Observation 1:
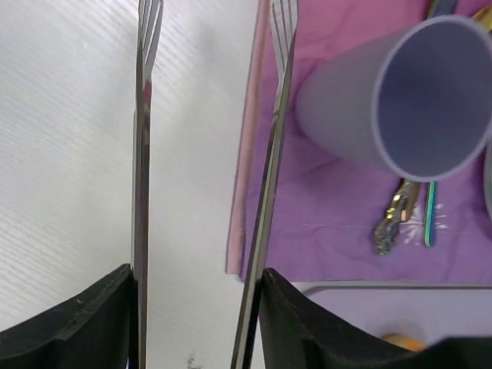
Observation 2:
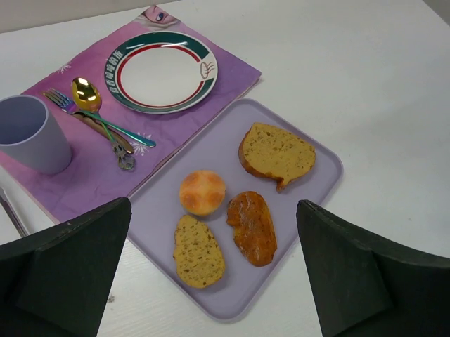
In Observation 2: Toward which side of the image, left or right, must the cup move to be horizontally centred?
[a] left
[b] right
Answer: [b] right
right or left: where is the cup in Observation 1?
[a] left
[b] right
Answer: [b] right
